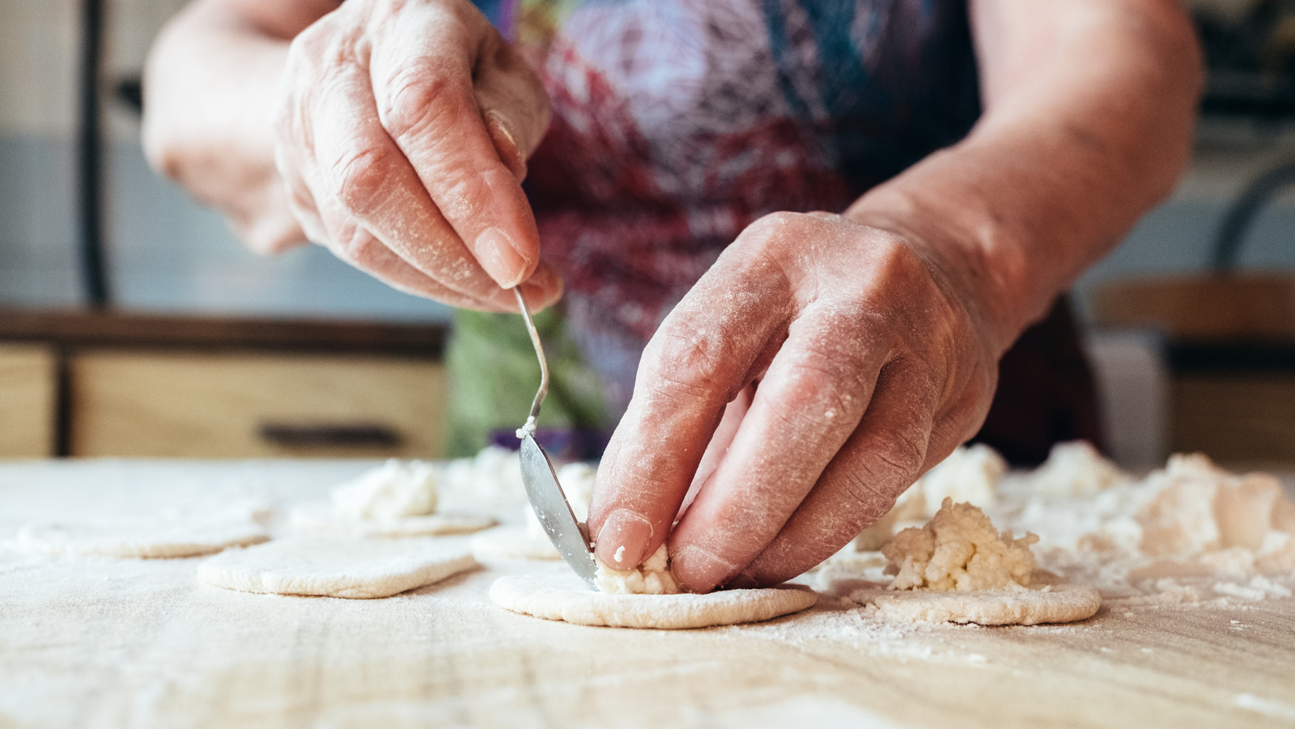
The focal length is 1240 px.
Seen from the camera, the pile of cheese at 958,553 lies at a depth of 333 millimetres.
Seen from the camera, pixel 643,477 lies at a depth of 306 millimetres.
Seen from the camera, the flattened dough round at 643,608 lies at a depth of 300 millimetres.
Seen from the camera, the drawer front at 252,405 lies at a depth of 892 millimetres.
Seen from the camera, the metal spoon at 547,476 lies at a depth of 328 millimetres.
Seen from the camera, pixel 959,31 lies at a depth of 591 millimetres.
